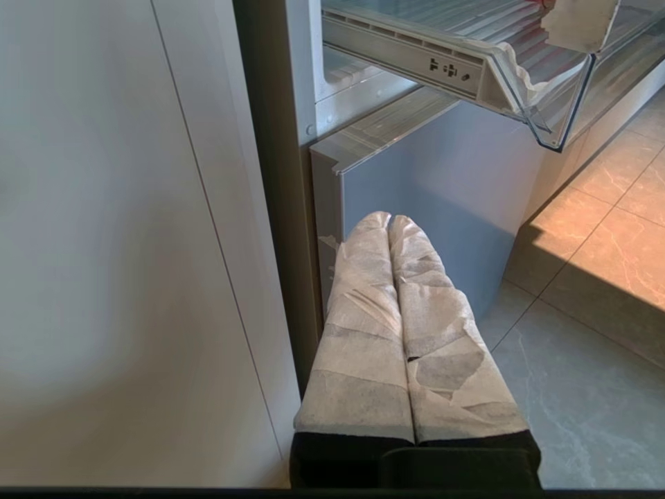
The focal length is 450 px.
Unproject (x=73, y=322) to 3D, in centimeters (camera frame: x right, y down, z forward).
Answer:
(-22.7, 6.4, 40.0)

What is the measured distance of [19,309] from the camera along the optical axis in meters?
0.357

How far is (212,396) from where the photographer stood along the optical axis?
0.611m

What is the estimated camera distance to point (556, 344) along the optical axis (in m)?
1.212

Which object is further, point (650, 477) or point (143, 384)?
point (650, 477)

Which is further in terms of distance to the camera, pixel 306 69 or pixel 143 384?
pixel 143 384

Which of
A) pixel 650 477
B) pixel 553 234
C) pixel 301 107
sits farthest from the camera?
pixel 553 234

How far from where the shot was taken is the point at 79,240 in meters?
0.368

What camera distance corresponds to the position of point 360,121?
505 mm

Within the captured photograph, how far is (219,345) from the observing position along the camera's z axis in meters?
0.572

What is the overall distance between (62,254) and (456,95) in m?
0.356

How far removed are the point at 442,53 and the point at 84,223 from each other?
1.073ft

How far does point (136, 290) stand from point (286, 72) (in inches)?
9.82

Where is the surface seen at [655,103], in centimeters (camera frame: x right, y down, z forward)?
(158.3, -71.5, 214.2)

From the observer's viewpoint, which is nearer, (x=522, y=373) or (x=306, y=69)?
(x=306, y=69)

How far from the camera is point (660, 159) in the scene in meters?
1.814

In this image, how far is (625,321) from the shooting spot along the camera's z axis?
4.114ft

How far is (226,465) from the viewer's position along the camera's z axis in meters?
0.738

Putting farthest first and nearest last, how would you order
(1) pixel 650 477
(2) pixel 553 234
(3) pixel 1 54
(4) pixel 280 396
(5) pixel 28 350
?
(2) pixel 553 234, (1) pixel 650 477, (4) pixel 280 396, (5) pixel 28 350, (3) pixel 1 54

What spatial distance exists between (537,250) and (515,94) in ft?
4.054

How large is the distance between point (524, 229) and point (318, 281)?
45.90 inches

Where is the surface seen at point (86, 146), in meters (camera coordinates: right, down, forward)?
(-0.180, -0.075, 0.336)

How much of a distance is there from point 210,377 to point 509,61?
49.5 cm
